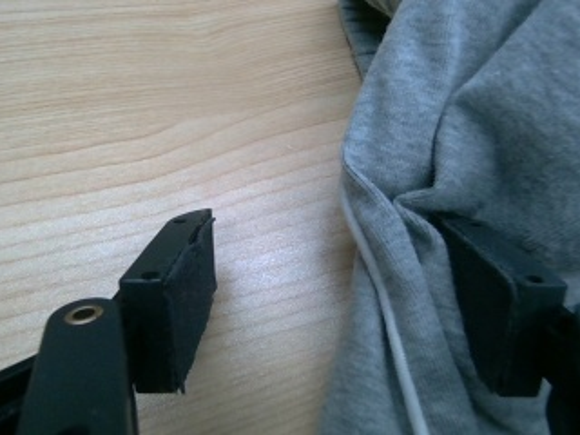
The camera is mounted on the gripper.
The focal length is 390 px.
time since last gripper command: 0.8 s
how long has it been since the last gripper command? 0.8 s
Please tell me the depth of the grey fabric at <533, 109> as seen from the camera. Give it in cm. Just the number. 8
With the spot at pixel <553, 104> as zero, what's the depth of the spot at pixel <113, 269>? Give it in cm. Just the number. 3
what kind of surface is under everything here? a light wood-grain surface
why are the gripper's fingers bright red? they aren't red, the gripper's fingers are black.
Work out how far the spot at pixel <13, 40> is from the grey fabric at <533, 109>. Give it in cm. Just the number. 19
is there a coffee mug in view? no, there's no coffee mug in view.
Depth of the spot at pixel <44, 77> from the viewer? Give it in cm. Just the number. 15
